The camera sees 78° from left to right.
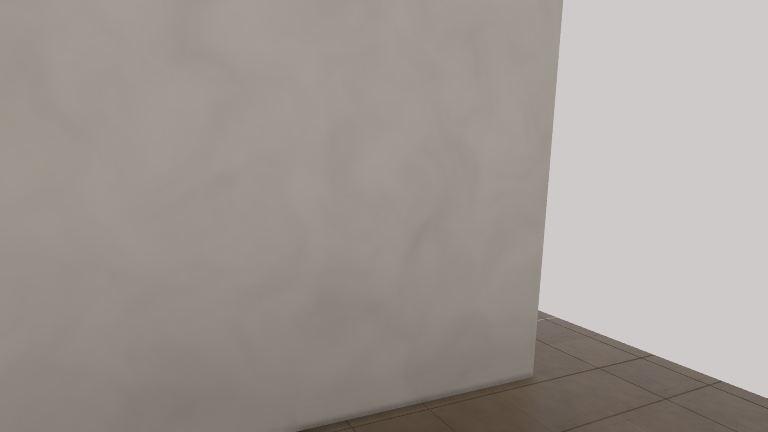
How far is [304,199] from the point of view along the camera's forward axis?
171.0 centimetres

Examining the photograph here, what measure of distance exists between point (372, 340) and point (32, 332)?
1.127 meters

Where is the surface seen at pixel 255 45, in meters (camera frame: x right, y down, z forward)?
(-0.427, -0.567, 1.570)

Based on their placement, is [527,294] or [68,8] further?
[527,294]

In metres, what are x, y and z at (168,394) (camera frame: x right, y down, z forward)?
(-0.716, 0.593, 1.568)

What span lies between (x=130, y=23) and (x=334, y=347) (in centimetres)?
129.3

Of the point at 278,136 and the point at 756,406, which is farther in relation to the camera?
the point at 756,406

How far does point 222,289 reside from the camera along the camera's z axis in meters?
1.611

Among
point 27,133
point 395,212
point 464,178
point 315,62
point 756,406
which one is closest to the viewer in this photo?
point 27,133

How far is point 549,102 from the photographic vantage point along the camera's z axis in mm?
2212

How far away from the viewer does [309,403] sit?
5.947 feet

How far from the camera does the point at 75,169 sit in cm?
137.6

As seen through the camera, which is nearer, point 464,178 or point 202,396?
point 202,396

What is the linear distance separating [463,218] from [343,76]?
790 mm

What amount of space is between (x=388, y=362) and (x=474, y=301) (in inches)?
19.04

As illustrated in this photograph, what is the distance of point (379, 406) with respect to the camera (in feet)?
6.443

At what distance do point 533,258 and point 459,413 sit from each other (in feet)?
2.628

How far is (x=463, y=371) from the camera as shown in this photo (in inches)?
84.87

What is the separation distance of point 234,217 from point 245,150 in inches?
9.05

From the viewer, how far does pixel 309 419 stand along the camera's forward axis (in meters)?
1.820

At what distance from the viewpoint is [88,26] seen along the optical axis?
4.432 feet

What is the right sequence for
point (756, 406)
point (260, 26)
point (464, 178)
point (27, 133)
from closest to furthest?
point (27, 133)
point (260, 26)
point (464, 178)
point (756, 406)

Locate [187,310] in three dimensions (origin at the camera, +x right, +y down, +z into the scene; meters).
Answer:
(-0.652, 0.314, 1.566)
